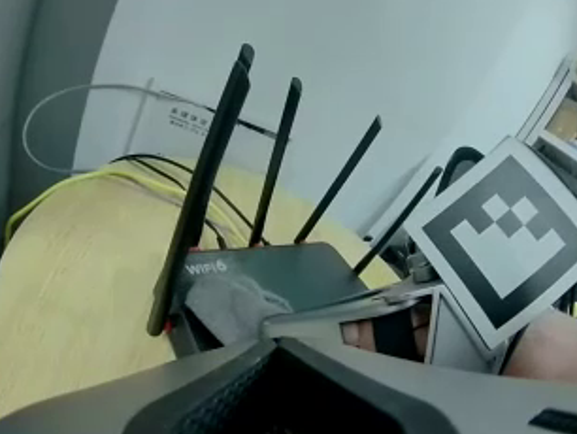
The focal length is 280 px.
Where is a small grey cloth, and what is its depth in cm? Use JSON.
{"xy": [232, 306], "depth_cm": 20.0}
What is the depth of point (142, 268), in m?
0.26
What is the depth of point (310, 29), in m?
0.50
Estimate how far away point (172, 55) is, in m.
0.43
